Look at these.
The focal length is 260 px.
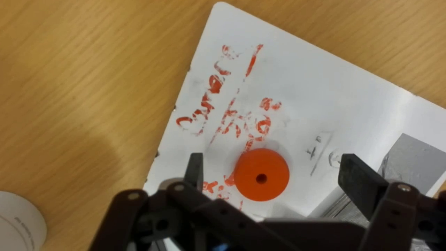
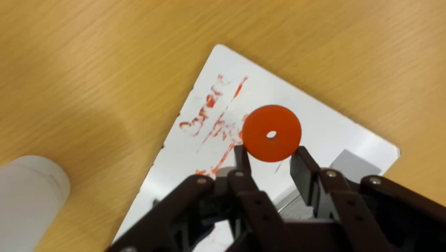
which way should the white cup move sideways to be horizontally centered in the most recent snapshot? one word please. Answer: right
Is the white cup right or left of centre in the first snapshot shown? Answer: left
